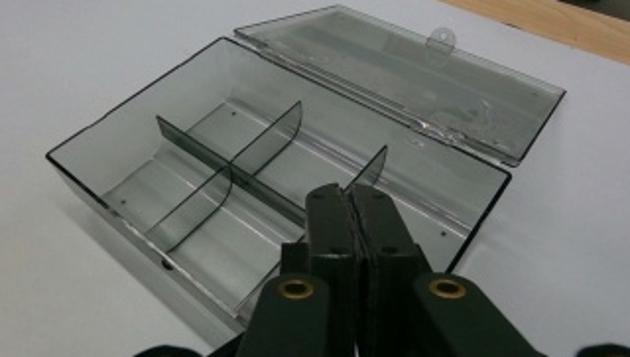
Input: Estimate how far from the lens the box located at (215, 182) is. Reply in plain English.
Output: Approximately 8.8 inches.
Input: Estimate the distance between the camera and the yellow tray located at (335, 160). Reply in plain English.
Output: I can't answer that: there isn't a yellow tray in the photo.
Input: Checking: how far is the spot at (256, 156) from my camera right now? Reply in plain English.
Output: The depth is 9.5 inches.
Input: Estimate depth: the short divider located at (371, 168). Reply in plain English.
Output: It's roughly 8.9 inches from the lens.
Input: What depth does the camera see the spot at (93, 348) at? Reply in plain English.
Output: 7.4 inches.
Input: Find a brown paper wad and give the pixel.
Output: This image doesn't seem to have a brown paper wad in it.
